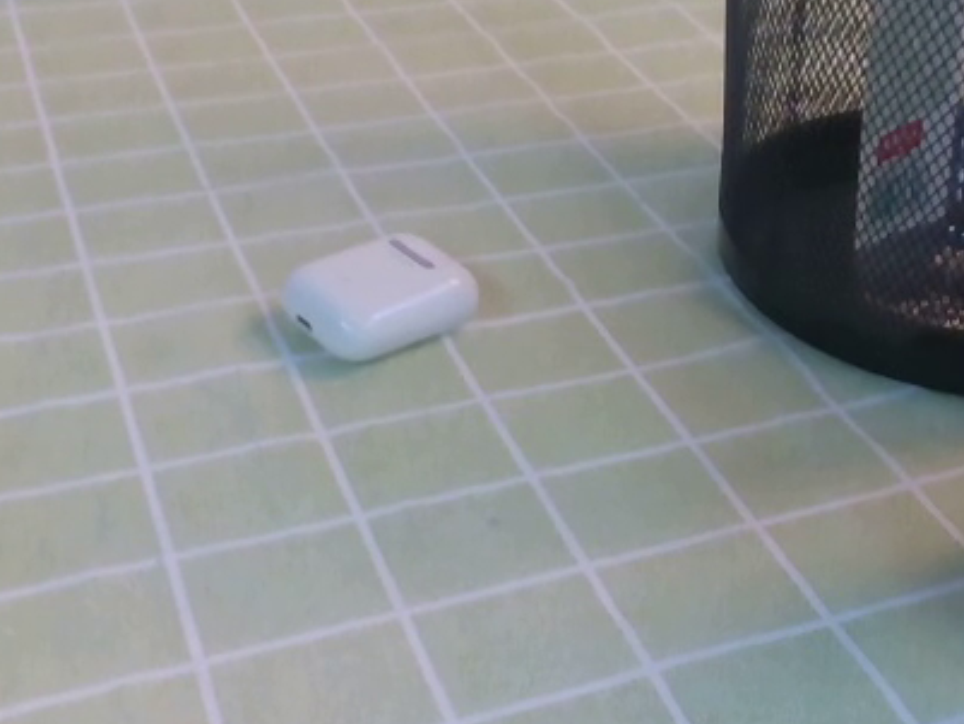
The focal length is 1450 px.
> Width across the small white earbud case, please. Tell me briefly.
It's about 5.2 cm across.
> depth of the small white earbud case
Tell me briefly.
About 43.7 cm from the camera.
